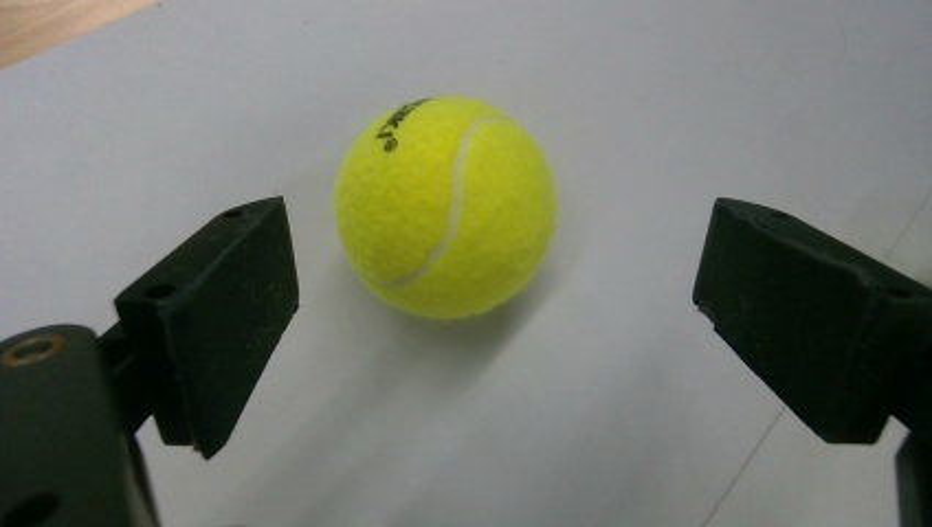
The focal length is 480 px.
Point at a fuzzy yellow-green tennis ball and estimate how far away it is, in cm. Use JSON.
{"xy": [445, 181], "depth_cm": 11.5}
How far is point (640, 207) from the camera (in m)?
0.19
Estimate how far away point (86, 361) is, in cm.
6.0
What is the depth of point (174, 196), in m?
0.17
